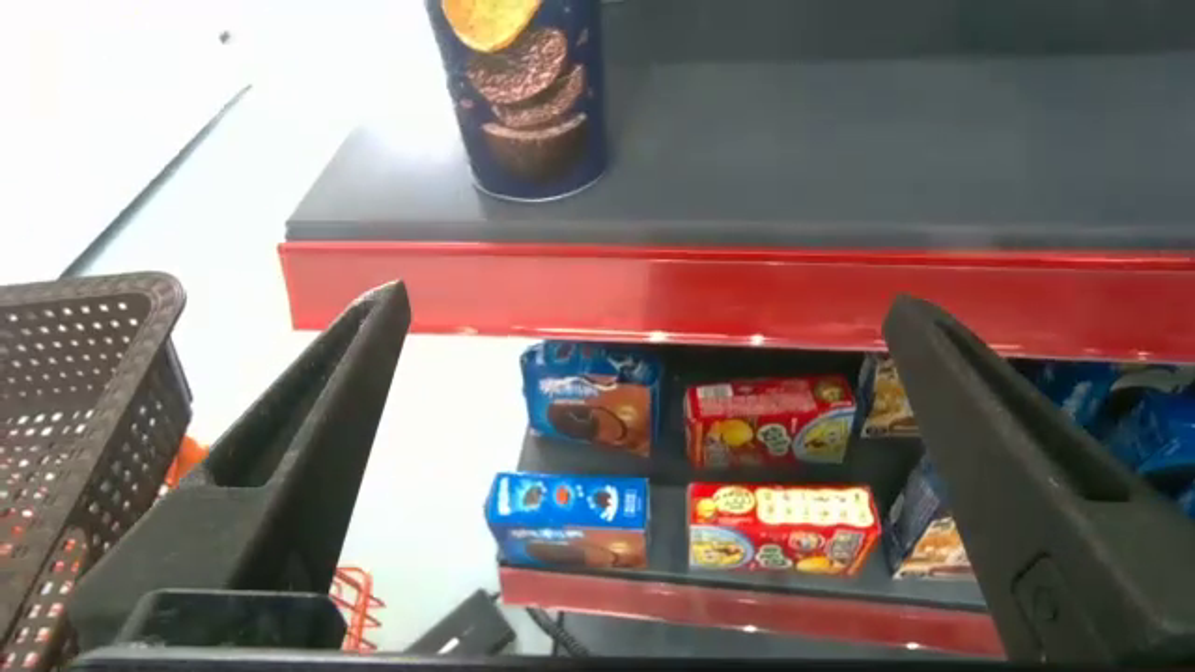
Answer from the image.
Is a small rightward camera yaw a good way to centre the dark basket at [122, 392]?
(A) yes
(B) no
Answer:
B
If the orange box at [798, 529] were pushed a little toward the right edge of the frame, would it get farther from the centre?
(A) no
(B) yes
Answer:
B
